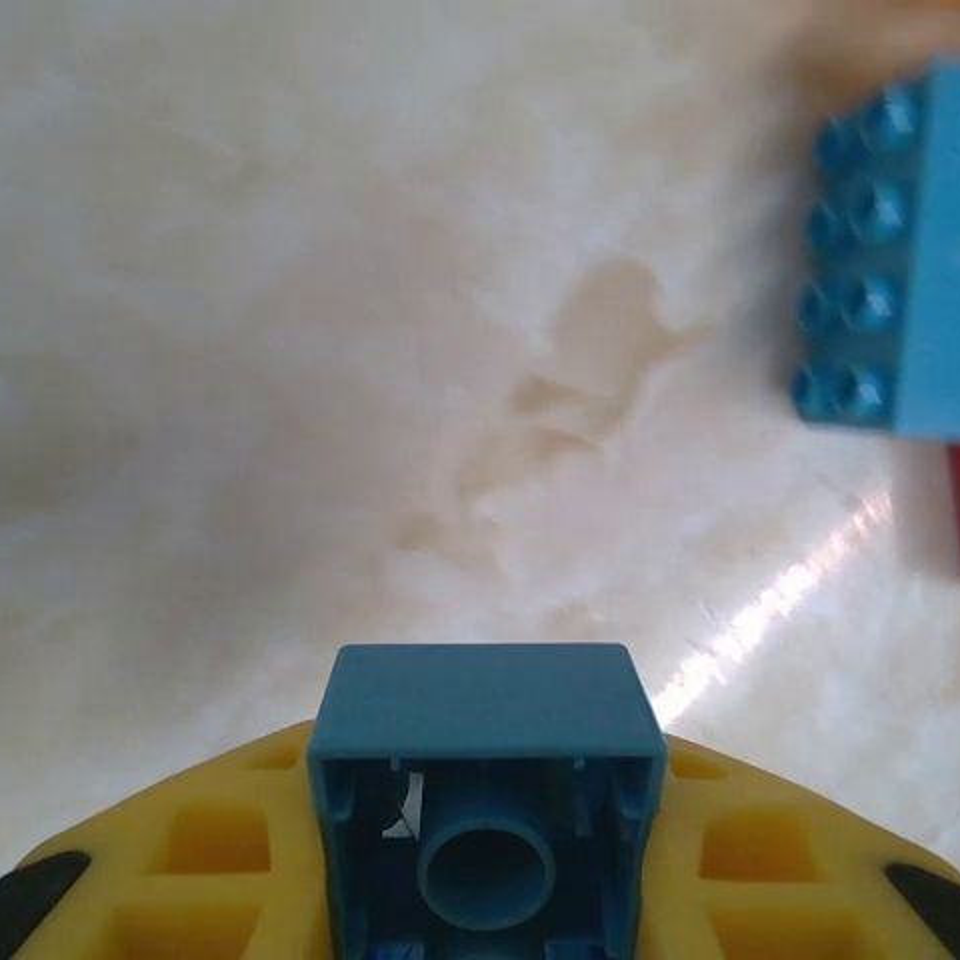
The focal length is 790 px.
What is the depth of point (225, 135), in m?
0.15
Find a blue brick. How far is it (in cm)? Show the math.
Position in the image: (917, 219)
Opposite edges: (888, 431), (934, 62)
Apparent size = √((934 − 888)² + (431 − 62)²) = 372 px
True size ≈ 6.2 cm
Depth = focal length × true size ÷ apparent size = 790 × 6.2 ÷ 372 = 13.2 cm
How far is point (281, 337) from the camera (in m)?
0.15
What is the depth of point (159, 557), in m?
0.16
